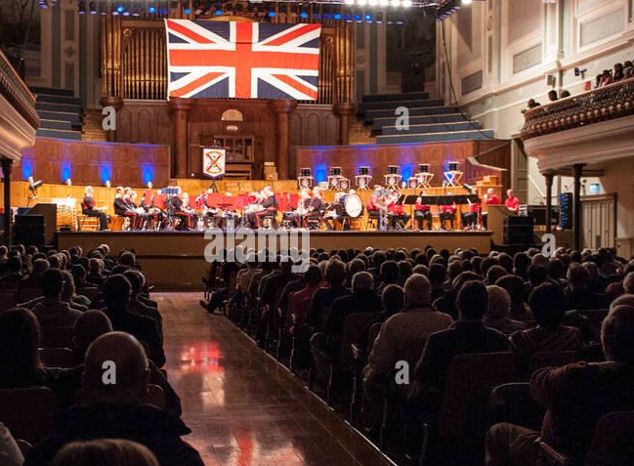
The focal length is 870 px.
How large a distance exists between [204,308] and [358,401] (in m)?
8.34

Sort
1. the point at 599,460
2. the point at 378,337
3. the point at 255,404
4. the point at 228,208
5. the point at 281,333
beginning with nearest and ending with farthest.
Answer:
the point at 599,460, the point at 378,337, the point at 255,404, the point at 281,333, the point at 228,208

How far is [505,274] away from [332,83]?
67.3 ft

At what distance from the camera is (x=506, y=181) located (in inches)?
853

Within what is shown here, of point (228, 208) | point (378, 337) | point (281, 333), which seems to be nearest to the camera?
point (378, 337)

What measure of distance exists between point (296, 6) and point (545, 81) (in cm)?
793

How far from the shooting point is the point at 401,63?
1099 inches

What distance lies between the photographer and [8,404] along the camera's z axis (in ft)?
9.25

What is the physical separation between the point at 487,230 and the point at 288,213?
5069mm

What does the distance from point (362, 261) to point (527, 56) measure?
44.6 feet

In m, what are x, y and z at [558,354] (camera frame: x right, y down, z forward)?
(1.12, 0.57, 4.10)

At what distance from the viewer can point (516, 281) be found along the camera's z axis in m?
5.83

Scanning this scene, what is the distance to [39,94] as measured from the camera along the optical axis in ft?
79.2

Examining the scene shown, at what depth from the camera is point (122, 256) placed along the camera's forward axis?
8.55 m

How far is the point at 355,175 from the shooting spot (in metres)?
24.5

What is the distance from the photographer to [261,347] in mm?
9905

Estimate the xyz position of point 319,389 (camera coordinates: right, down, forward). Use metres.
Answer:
(0.02, 1.34, 7.43)

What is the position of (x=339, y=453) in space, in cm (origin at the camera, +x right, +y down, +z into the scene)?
(14, 136, 529)

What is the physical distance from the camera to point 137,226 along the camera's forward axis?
19292 mm

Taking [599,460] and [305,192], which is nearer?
[599,460]

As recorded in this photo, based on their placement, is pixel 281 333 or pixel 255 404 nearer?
pixel 255 404

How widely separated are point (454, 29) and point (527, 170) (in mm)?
6387

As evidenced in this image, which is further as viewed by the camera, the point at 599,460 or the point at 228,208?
the point at 228,208
